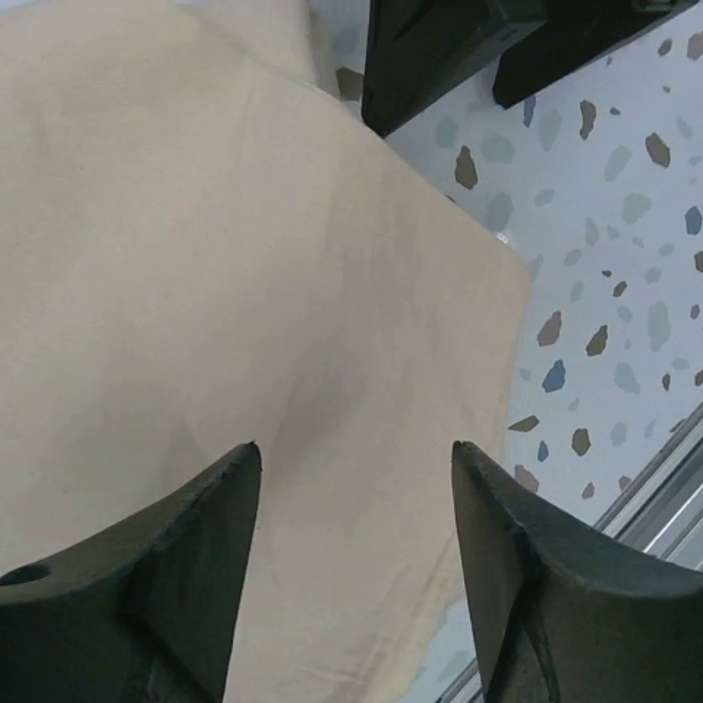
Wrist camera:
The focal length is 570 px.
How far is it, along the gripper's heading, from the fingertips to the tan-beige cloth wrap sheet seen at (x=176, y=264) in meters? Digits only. 0.086
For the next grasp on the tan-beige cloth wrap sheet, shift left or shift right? left
